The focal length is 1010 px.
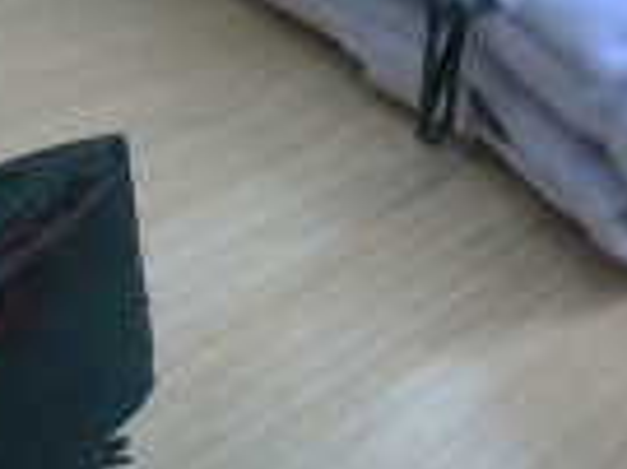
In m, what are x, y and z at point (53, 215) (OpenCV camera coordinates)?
(-0.018, -0.002, 0.079)

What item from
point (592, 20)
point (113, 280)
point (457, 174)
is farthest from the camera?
point (457, 174)

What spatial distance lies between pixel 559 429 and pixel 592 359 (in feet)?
0.050

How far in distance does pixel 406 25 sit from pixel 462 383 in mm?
71

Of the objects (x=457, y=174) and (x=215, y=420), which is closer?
(x=215, y=420)

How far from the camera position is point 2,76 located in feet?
0.744

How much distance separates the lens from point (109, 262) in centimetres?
8.4

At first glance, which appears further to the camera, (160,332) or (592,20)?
(160,332)

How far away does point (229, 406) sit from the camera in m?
0.163

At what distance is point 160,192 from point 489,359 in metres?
0.071

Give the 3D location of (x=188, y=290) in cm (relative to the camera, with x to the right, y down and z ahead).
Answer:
(-2.0, 0.9, 18.1)

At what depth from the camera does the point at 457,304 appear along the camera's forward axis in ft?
0.575

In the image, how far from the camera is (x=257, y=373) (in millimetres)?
168

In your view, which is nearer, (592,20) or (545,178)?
(592,20)

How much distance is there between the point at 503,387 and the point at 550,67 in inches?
2.04

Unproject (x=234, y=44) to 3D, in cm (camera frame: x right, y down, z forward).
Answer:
(-1.7, -4.3, 23.3)

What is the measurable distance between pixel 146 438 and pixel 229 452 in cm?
1.3

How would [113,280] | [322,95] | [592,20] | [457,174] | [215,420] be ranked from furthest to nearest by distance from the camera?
[322,95]
[457,174]
[215,420]
[592,20]
[113,280]

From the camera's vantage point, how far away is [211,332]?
0.174 meters

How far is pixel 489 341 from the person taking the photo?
0.553 feet

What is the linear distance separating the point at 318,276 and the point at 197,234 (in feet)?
0.079

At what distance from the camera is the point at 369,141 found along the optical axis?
8.12 inches

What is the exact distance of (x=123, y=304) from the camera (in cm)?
8.7
